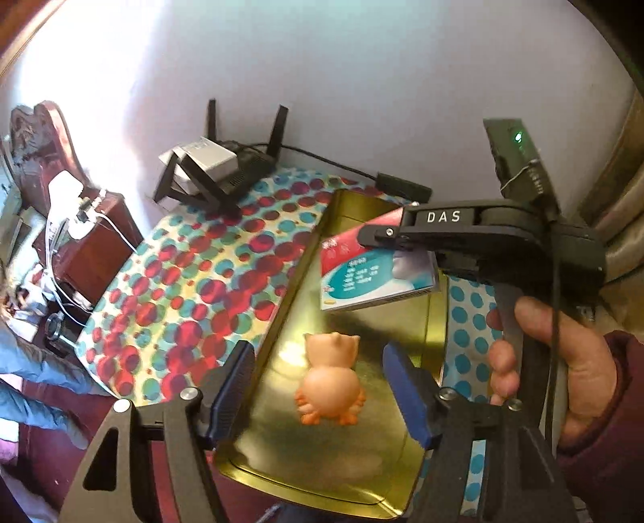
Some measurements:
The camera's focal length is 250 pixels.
The extra depth of the spot at pixel (359, 167) over the spot at pixel (190, 264) is 109 millimetres.
Measured point to point, the smooth rubbery duck located at (330, 382) and the spot at pixel (313, 341) are 38 millimetres apart.
Comparing the spot at pixel (477, 289) and the smooth rubbery duck located at (330, 382), the more distant object is the spot at pixel (477, 289).
The spot at pixel (264, 106) has a depth from the camera of 343 millimetres.
